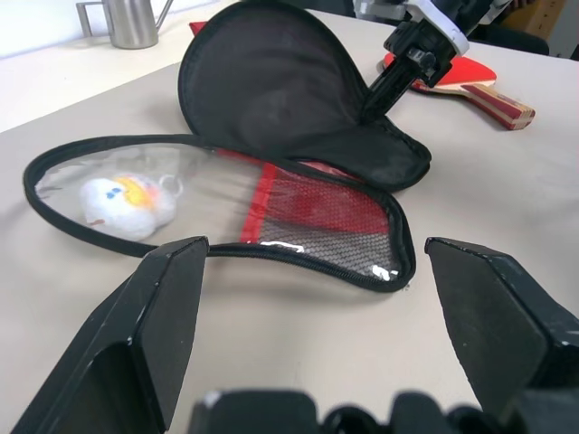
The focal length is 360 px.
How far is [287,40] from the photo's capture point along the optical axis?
0.36 m

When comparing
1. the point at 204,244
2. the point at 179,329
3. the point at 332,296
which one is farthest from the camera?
the point at 332,296

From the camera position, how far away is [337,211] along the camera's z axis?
0.924 ft

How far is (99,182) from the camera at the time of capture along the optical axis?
0.770 ft

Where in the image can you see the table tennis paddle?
(453, 80)

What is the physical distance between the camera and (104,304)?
0.07 metres

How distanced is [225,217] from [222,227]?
12mm

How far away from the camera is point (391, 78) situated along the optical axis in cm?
33.9

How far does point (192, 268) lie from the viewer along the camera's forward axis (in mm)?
92

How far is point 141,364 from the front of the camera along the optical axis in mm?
60

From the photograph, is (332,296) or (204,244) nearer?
(204,244)

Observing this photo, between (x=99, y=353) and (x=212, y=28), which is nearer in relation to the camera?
(x=99, y=353)

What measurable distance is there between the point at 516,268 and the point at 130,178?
242 millimetres

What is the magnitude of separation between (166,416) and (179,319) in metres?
0.02

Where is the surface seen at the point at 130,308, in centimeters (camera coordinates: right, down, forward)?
(-2.8, 1.6, 6.3)

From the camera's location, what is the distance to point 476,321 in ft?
0.26

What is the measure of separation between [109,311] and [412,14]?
34.2 centimetres

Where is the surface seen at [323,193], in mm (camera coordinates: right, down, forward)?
(30, -23, 295)
